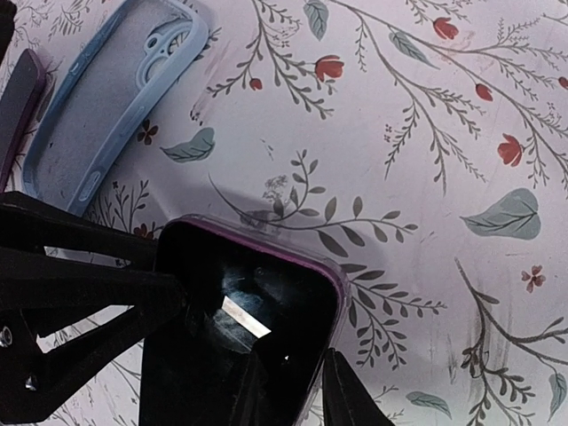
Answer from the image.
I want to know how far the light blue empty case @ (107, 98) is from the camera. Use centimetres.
13.5 centimetres
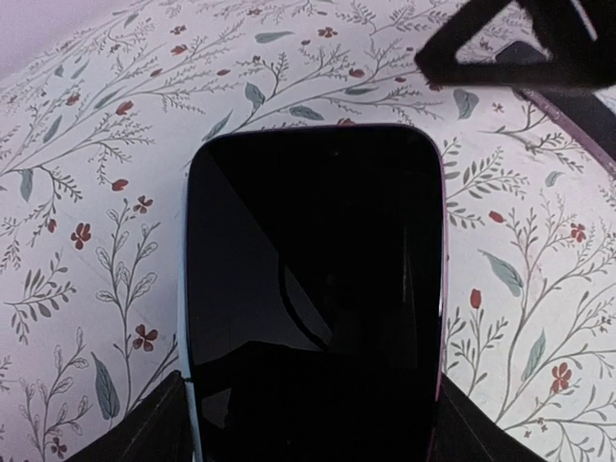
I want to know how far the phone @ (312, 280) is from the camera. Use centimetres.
8.1 centimetres
